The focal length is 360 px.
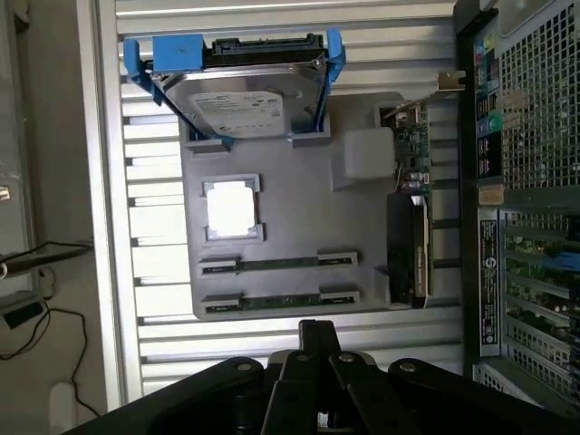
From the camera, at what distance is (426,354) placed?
35.8cm

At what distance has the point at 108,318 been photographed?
354 mm

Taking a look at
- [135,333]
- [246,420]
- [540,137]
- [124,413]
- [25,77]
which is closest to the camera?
[124,413]

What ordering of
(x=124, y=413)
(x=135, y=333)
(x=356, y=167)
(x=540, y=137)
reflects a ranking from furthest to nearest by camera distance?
(x=135, y=333), (x=540, y=137), (x=356, y=167), (x=124, y=413)

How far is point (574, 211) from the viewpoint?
0.732 feet

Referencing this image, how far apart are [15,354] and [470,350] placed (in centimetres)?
153.1

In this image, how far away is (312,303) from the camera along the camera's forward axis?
332 mm

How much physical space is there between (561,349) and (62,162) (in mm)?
1376

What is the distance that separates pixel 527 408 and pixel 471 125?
306mm

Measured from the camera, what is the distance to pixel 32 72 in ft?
3.90

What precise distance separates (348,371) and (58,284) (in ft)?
4.72

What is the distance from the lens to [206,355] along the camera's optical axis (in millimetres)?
359

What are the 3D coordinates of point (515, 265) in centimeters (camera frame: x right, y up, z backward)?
(19.9, -3.9, -31.2)

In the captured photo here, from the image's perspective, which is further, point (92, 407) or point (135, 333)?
point (92, 407)

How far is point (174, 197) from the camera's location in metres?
0.35

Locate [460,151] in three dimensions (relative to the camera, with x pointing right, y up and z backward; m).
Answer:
(0.161, 0.066, -0.333)

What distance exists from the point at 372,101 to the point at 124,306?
317 millimetres

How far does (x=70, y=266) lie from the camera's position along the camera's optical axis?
1249 millimetres

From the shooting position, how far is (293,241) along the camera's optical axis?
13.53 inches

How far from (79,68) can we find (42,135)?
0.26 meters

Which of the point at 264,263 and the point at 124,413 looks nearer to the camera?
the point at 124,413

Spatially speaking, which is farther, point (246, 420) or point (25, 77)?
point (25, 77)

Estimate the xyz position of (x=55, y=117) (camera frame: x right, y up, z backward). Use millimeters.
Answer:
(-788, 352, -1191)
